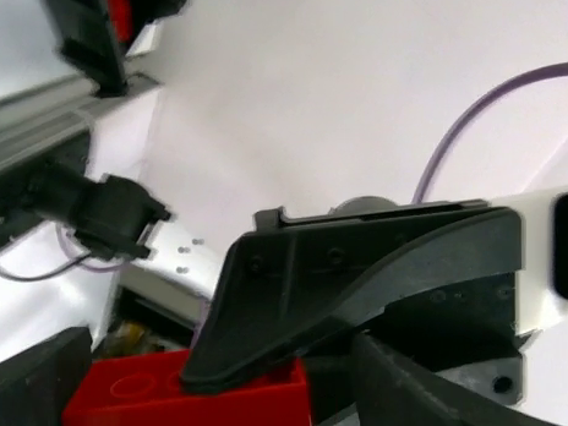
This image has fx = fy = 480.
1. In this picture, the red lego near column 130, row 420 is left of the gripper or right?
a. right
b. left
b
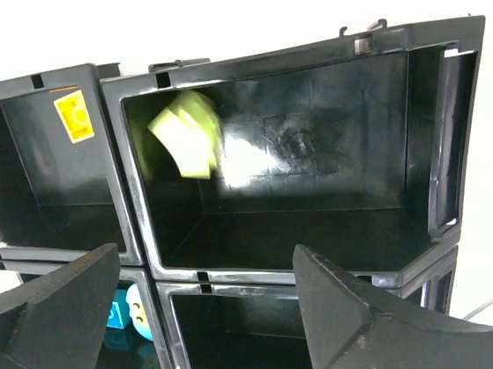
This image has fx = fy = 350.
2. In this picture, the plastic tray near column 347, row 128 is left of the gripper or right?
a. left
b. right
b
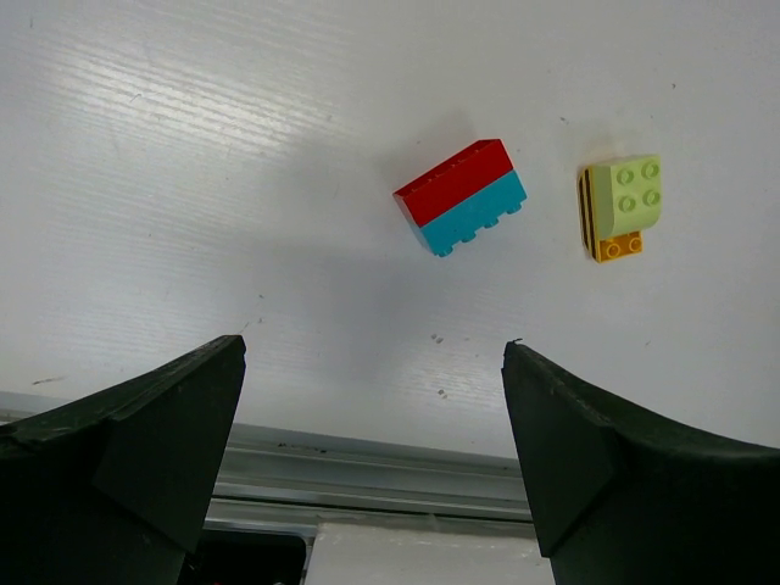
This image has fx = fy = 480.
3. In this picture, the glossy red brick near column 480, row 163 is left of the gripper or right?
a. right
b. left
a
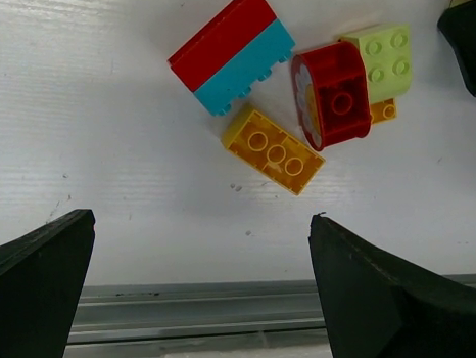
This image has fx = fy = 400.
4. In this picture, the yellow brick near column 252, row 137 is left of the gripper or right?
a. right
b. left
a
